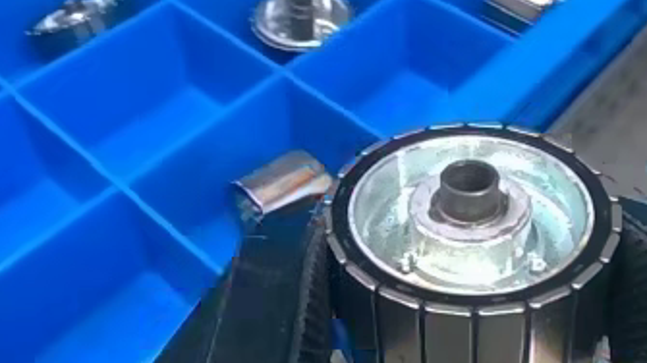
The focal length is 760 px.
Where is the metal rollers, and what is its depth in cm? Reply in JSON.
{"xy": [468, 269], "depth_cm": 8.3}
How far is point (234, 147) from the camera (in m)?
0.221
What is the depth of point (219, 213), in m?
0.227
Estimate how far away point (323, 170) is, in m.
0.199
